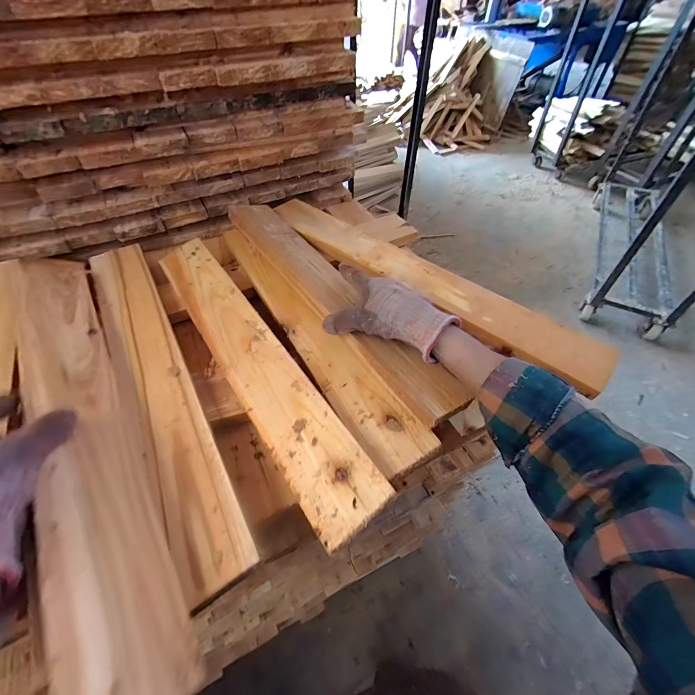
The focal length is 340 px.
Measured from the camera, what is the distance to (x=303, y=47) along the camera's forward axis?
1.699 ft

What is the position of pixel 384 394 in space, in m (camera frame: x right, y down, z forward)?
(0.040, 0.050, 0.362)

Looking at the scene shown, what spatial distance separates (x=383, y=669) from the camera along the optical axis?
1001 millimetres

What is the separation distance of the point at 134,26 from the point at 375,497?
2.075 feet

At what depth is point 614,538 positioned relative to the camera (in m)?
0.228

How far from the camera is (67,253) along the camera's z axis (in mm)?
535

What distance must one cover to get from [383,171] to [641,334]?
1816 millimetres

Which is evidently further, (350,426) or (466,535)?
(466,535)

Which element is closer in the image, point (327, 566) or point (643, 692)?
point (643, 692)

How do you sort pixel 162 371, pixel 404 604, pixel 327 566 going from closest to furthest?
pixel 162 371 → pixel 327 566 → pixel 404 604

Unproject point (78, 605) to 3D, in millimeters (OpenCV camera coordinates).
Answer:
(-172, 165, 217)

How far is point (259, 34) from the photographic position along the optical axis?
1.517 ft

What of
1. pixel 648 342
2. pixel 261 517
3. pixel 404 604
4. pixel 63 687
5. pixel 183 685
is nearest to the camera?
pixel 63 687

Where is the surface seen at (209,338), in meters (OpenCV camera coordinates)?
(-0.169, -0.011, 0.413)

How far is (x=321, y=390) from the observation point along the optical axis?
36.9 cm

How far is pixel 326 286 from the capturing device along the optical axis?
45.3 centimetres

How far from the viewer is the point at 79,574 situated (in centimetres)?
22.8

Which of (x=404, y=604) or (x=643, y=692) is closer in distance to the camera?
(x=643, y=692)

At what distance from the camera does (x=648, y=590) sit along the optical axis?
0.209m

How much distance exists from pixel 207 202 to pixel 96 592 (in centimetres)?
58.7

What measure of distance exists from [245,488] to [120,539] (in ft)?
0.375

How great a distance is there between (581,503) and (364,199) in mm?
2152

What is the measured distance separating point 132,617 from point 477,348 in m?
0.343
